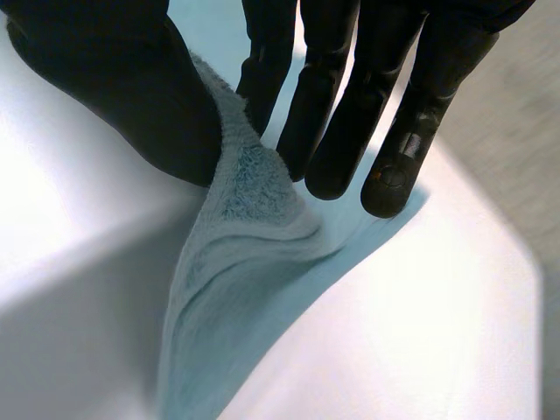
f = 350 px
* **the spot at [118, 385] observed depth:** 0.179 m
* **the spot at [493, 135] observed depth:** 0.615 m
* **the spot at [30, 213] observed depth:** 0.190 m
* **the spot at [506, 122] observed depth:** 0.599 m
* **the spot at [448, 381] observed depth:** 0.330 m
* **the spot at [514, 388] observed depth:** 0.394 m
